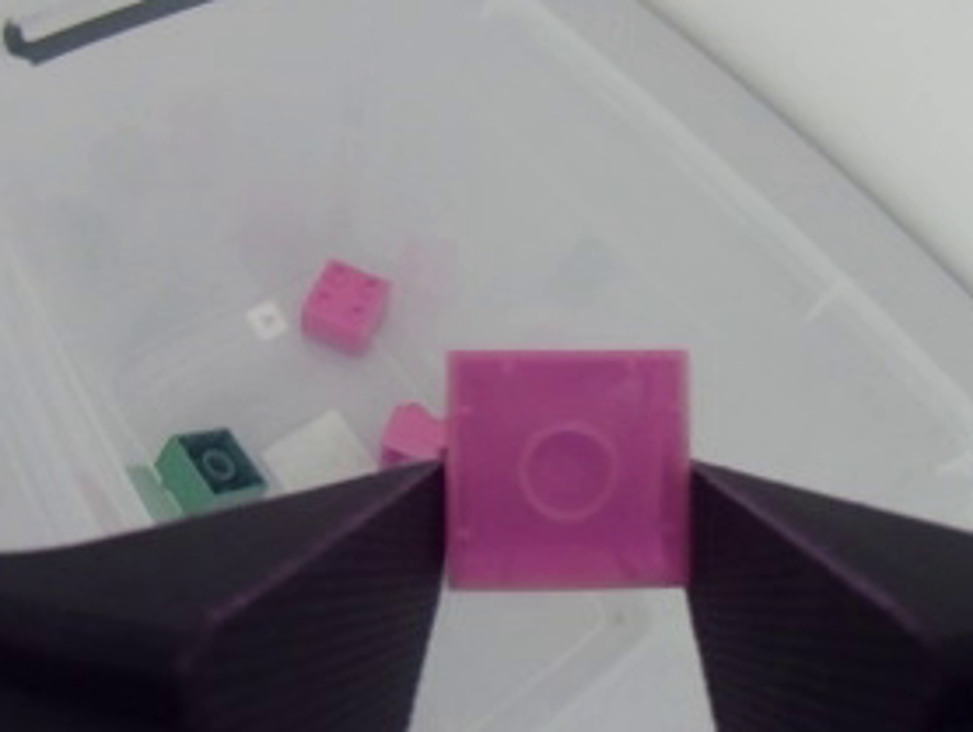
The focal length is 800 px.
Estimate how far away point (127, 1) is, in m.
0.22
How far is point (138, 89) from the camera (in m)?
0.24
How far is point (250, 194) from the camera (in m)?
0.32
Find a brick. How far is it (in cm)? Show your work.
Location: (561, 467)
Endpoints: (568, 351), (568, 586)
Size in the image = 586 - 351 = 235 px
Physical size ≈ 3.0 cm
Depth = focal length × physical size / size in the image = 800 × 3.0 / 235 = 10.2 cm
